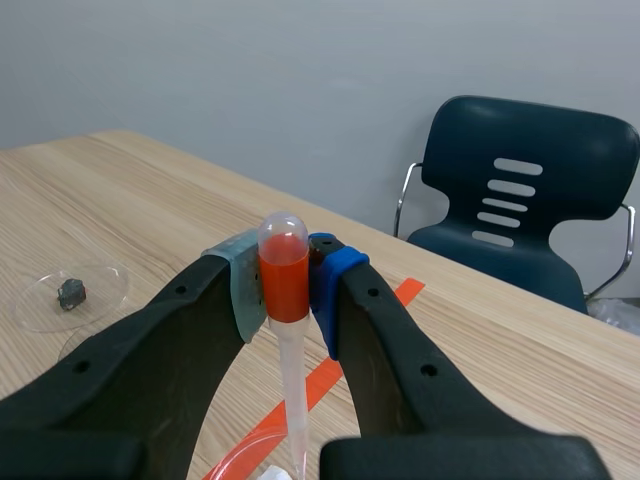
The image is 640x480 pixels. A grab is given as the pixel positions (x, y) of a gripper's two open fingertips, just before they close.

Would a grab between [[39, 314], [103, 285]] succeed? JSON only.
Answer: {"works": true}

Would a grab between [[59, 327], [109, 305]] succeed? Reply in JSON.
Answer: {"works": false, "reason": "misses"}

